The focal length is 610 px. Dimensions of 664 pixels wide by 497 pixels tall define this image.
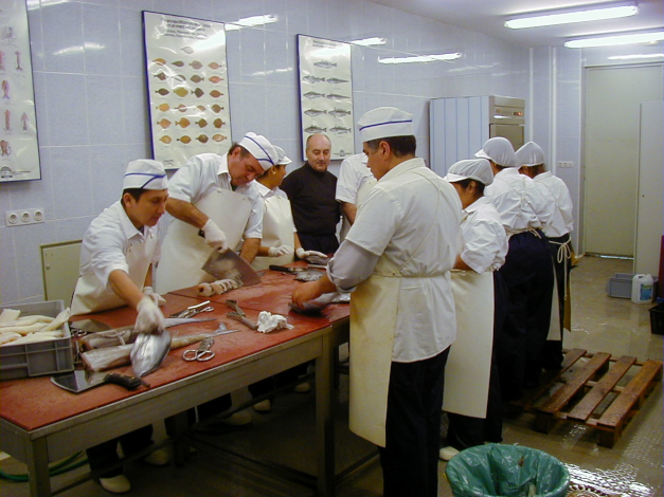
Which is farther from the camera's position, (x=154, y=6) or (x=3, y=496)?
(x=154, y=6)

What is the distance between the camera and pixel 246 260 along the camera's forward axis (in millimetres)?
3631

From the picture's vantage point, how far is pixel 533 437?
3498 mm

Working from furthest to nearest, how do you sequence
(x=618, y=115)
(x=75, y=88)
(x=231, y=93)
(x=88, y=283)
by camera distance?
(x=618, y=115), (x=231, y=93), (x=75, y=88), (x=88, y=283)

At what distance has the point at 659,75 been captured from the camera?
8.45m

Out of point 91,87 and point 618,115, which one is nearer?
point 91,87

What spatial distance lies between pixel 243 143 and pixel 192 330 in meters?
1.30

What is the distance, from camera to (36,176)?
3.45 metres

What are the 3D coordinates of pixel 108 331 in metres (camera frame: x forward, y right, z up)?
(2.31, -0.85, -0.32)

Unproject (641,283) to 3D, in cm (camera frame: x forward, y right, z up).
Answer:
(630, 322, -37)

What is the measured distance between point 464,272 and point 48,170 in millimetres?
2444

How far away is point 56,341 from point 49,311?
0.61 meters

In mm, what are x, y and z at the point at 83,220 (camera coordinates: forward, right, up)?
(3752, -1541, 174)

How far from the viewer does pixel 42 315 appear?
7.92 ft

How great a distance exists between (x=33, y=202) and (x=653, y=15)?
6.88 meters

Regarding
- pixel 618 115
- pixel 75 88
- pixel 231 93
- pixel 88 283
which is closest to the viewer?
pixel 88 283

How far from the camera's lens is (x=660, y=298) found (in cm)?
621

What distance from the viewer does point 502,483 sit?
2365 mm

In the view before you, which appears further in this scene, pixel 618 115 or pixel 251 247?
pixel 618 115

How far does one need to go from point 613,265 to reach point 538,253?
507cm

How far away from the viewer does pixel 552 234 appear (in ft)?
14.7

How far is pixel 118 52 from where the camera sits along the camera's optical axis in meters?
3.84

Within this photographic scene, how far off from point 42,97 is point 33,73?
138 mm
